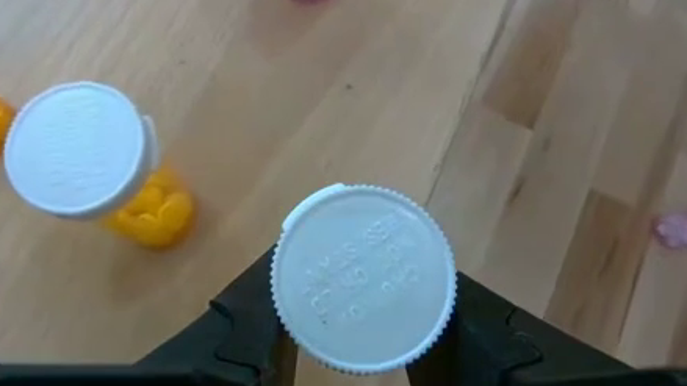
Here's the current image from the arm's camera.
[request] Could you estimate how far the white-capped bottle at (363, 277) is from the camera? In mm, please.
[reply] 72
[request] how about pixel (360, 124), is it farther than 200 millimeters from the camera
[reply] No
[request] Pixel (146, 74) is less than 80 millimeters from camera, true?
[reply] No
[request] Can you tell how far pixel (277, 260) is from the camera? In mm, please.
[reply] 72
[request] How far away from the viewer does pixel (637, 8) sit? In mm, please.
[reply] 365
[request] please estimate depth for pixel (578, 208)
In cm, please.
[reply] 32.5
